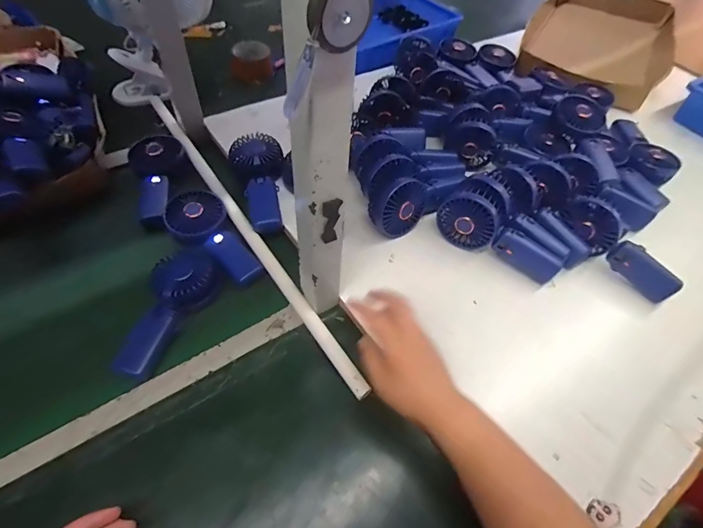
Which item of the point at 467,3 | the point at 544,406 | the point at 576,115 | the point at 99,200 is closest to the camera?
the point at 544,406

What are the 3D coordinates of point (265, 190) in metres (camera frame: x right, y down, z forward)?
(-0.132, -0.114, 0.628)

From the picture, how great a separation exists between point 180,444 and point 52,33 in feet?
2.918

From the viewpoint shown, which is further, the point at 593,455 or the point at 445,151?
the point at 445,151

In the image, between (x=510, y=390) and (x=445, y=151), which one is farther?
(x=445, y=151)

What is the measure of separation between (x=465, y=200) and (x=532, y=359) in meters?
0.229

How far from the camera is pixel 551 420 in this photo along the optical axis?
478 millimetres

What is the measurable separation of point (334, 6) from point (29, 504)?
515mm

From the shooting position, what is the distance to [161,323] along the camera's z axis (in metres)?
0.506

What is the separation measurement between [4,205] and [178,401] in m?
0.353

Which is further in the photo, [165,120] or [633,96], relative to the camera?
[633,96]

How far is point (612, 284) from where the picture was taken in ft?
1.992

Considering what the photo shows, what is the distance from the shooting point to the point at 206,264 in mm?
559

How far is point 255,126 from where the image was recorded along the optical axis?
755 millimetres

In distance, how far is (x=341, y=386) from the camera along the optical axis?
1.630 ft

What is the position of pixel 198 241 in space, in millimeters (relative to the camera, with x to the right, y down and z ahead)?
(-217, -32, 581)

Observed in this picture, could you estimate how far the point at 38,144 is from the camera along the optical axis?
0.604 meters

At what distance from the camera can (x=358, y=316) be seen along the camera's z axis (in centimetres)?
43.5

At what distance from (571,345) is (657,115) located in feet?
2.066

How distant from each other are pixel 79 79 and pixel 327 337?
2.140 ft

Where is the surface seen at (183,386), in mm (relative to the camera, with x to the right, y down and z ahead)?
(-196, 143, 478)

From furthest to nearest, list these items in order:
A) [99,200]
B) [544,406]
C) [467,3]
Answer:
[467,3], [99,200], [544,406]

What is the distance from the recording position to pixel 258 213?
0.610 metres
